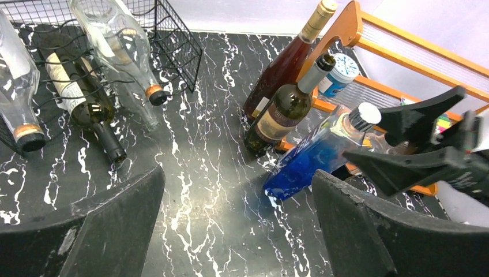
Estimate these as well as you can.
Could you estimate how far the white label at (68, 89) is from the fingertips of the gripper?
approximately 44.0 cm
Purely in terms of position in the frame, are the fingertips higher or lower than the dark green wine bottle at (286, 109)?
lower
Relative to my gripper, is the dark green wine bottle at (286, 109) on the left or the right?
right
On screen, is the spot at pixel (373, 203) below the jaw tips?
yes
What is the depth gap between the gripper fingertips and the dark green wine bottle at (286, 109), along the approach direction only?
approximately 25.0 cm
